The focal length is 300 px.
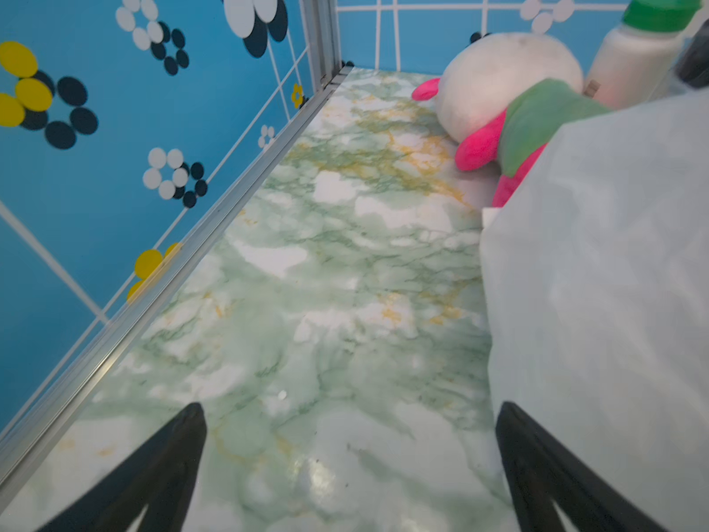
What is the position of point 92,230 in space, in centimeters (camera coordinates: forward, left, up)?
(23.2, 20.9, 2.7)

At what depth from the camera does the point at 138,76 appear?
22.9cm

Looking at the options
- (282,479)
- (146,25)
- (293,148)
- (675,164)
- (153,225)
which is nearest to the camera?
(675,164)

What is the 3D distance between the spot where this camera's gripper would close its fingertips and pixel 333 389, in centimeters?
8.9

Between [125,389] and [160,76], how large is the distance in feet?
0.768

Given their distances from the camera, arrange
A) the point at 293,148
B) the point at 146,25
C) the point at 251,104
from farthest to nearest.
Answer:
the point at 251,104 > the point at 293,148 > the point at 146,25

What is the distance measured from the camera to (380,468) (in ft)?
0.525

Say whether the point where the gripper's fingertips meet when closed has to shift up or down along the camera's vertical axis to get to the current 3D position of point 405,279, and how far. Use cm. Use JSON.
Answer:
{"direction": "up", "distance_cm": 3.6}

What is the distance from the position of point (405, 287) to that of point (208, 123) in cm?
26.1

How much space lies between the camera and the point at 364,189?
27.5cm

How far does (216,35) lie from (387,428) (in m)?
0.356

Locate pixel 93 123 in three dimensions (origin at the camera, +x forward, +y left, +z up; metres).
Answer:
(0.211, 0.194, 0.099)

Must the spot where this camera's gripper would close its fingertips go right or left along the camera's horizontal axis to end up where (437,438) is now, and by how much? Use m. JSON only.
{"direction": "right", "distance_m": 0.047}

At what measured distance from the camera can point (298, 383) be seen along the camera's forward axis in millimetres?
185

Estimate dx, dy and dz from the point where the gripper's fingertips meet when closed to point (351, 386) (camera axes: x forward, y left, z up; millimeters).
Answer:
(85, -1, -22)

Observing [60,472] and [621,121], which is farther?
[60,472]

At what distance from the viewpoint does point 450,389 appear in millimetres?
178

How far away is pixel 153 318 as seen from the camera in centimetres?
21.6

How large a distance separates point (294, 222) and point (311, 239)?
26 mm

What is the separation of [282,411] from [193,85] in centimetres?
28.6

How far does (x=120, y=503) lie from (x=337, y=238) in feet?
0.641

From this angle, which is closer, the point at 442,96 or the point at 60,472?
the point at 60,472

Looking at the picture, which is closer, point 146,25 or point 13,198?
point 13,198

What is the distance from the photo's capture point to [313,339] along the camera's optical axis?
20.0cm

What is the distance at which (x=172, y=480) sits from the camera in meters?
0.084

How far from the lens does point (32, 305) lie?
21.1 cm

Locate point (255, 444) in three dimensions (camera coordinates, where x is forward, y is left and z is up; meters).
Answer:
(0.169, 0.054, -0.091)
